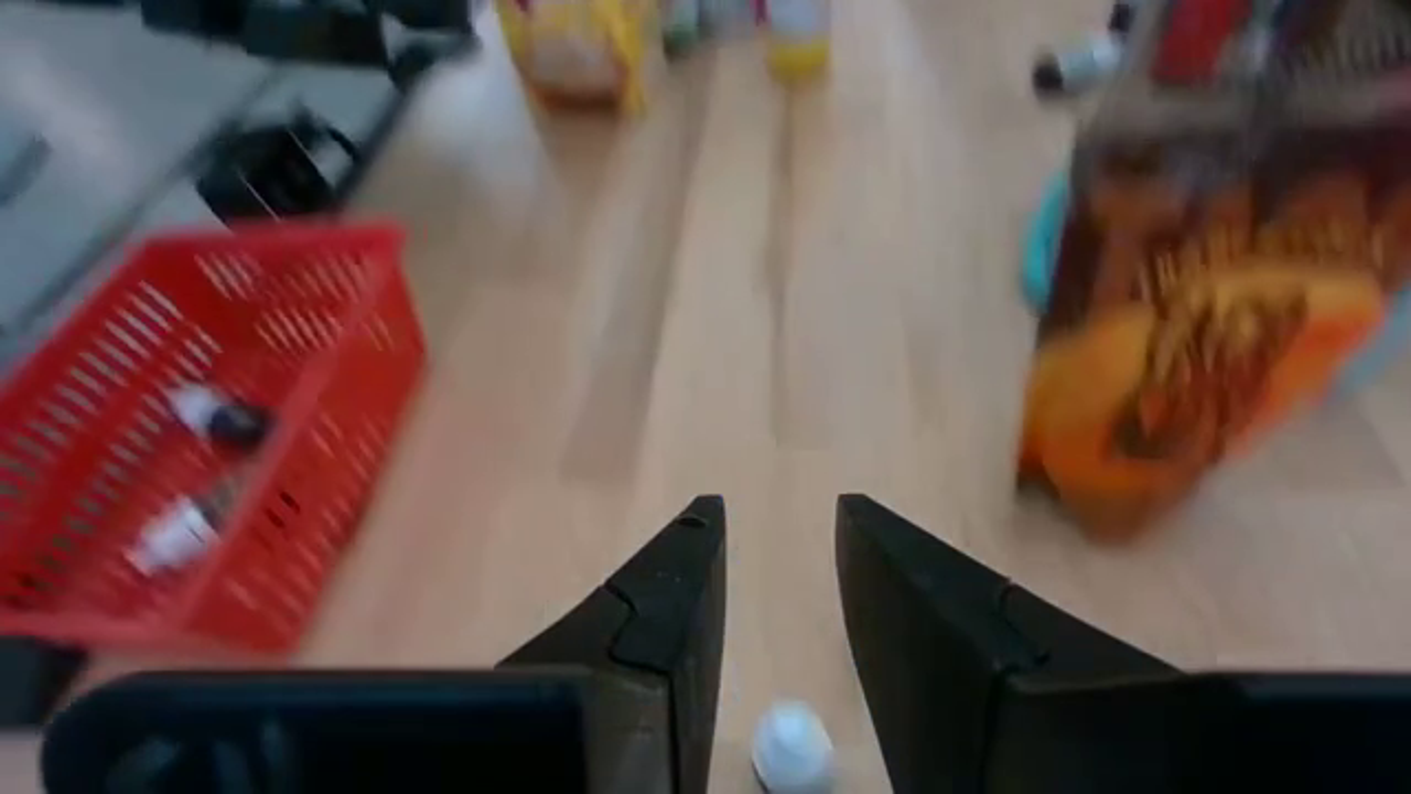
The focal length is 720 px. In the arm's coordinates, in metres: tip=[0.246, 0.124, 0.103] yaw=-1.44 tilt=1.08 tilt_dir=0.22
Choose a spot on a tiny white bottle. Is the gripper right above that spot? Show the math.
Tiny white bottle: pixel (792, 746)
Where the gripper would land: (816, 729)
Error right in the image ~ -0.005 m
Error up in the image ~ -0.013 m
Image right, in the arm's axes = (cos(yaw), sin(yaw)) = (cos(-1.44), sin(-1.44)) = (0.130, -0.991)
Image up, in the arm's axes = (-sin(yaw), cos(yaw)) = (0.991, 0.130)
Move = error right * image right + error up * image up = -0.005 * (0.130, -0.991) + (-0.013) * (0.991, 0.130) = (-0.014, 0.003) m
Target = tip + move = (0.246, 0.124) + (-0.014, 0.003) = (0.232, 0.127) m
Distance to move = sqrt((-0.014)**2 + 0.003**2) = 0.014 m
Lined up (within 0.02 m)? 0.014 < 0.02, so yes
